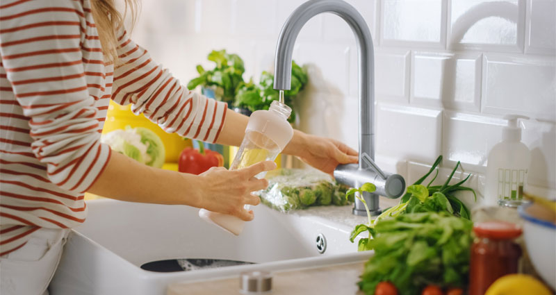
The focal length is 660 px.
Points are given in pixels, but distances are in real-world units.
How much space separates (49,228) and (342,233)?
1.67ft

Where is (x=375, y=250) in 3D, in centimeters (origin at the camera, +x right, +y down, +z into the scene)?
(11, 12, 75)

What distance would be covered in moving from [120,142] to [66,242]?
28.0 inches

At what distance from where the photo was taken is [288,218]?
1.35 m

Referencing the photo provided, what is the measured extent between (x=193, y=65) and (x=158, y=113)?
1028 mm

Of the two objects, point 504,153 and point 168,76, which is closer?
point 504,153

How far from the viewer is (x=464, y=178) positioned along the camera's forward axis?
3.94 feet

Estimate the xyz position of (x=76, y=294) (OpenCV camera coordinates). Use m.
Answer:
(-0.32, 0.24, 1.05)

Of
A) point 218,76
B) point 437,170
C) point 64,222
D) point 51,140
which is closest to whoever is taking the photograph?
point 51,140

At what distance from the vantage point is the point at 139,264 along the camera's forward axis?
1361mm

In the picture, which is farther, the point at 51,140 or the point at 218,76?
the point at 218,76

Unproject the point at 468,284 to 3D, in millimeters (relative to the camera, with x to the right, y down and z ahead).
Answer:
(197, 142, 686)

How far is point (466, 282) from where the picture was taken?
27.0 inches

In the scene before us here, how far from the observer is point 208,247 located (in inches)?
55.9

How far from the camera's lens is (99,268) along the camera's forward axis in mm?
971

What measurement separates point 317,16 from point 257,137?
564 mm

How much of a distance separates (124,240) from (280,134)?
51 cm

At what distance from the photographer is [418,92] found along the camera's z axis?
129cm

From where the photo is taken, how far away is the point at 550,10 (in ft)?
3.32

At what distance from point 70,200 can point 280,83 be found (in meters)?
0.40

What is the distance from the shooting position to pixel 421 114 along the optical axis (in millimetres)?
1289

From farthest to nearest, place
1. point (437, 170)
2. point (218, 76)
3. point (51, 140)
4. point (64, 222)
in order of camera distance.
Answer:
point (218, 76)
point (437, 170)
point (64, 222)
point (51, 140)
